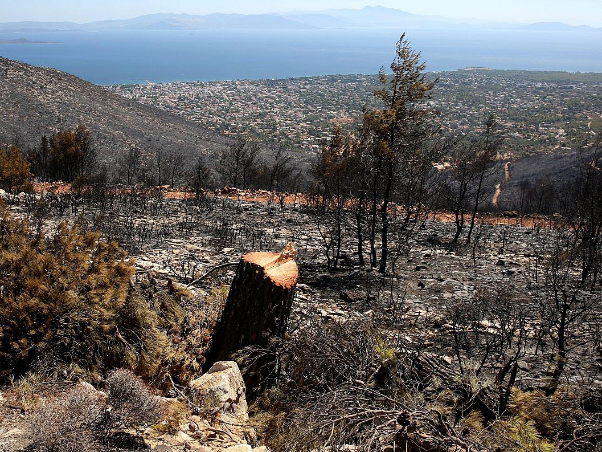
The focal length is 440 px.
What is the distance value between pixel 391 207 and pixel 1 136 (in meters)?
35.7

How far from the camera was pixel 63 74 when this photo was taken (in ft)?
163

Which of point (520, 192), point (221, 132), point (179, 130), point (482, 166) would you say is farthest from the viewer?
point (221, 132)

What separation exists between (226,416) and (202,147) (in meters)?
43.5

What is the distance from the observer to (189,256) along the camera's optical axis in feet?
28.5

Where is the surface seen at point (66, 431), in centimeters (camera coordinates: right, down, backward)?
(-144, 126, -268)

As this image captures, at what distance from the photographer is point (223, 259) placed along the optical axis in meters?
8.74

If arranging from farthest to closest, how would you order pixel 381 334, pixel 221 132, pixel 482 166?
pixel 221 132 > pixel 482 166 > pixel 381 334

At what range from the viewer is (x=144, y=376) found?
4.33 meters

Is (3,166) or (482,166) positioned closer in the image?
(482,166)

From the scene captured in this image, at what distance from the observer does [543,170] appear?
130ft

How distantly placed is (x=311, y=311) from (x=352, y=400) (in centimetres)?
335

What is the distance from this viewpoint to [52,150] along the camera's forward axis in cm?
2797

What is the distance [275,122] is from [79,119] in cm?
3834

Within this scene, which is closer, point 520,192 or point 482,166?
point 482,166

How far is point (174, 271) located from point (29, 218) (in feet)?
17.6

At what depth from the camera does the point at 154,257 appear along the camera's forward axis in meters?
8.56

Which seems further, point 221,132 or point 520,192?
point 221,132

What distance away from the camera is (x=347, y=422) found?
3.26 meters

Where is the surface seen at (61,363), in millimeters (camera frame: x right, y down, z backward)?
(-2177, 1242, -3940)

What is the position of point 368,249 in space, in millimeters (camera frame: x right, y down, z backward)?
(1910, 667, -12458)

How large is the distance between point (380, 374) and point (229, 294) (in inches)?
66.8

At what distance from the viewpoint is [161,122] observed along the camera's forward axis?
50.7 meters
